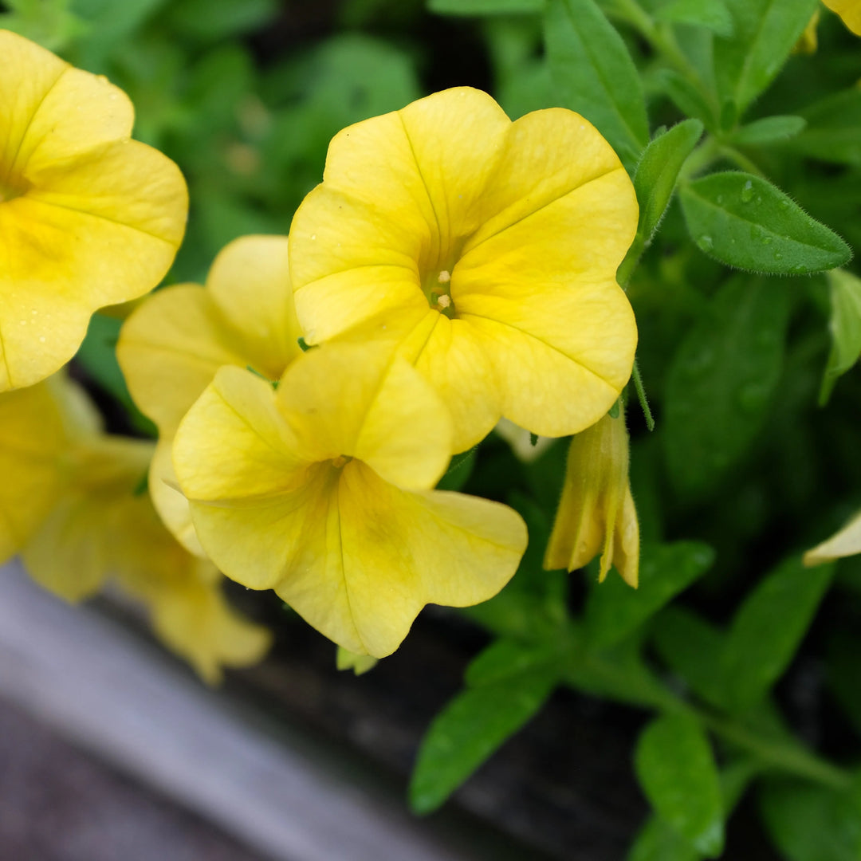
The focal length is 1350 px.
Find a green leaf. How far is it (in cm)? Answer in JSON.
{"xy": [722, 383], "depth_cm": 15.0}
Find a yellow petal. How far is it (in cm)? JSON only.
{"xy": [367, 412], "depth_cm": 10.2}
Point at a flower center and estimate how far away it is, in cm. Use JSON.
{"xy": [439, 292], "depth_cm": 12.0}
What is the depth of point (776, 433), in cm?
18.7
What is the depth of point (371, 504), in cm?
11.0
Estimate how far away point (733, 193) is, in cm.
12.3
